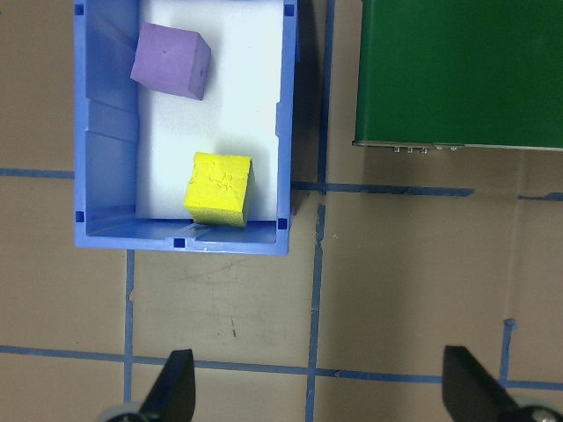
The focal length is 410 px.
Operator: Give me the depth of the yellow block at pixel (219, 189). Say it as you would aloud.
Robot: Forty-one centimetres
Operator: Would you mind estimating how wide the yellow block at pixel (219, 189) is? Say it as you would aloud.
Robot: Six centimetres
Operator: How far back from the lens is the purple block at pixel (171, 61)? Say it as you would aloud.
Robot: Forty-one centimetres
